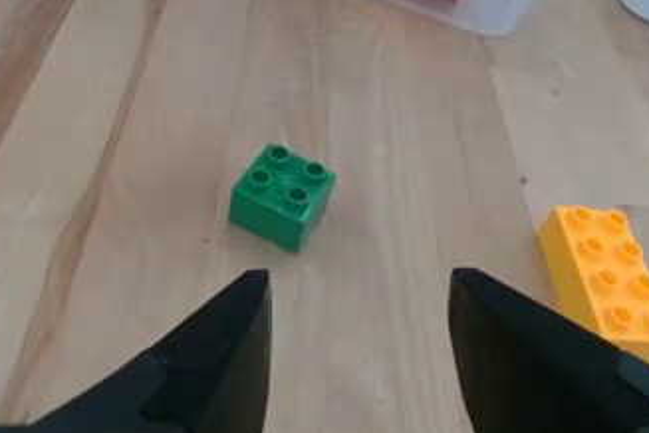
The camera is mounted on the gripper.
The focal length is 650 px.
Question: So how far away from us is the orange brick at (x=612, y=279) in this picture?
Answer: 23.0 centimeters

Question: More than 8 centimeters wide: is that true of the green square brick at (x=284, y=195)? Write 1 for yes and 0 for no.
Answer: 0

Question: Distance of the green square brick at (x=284, y=195) from the lens?
Answer: 23.0 centimeters

Question: If you measured straight from the orange brick at (x=612, y=279) to the green square brick at (x=284, y=195) with a ruler, what would you get?
Answer: 12.1 centimeters

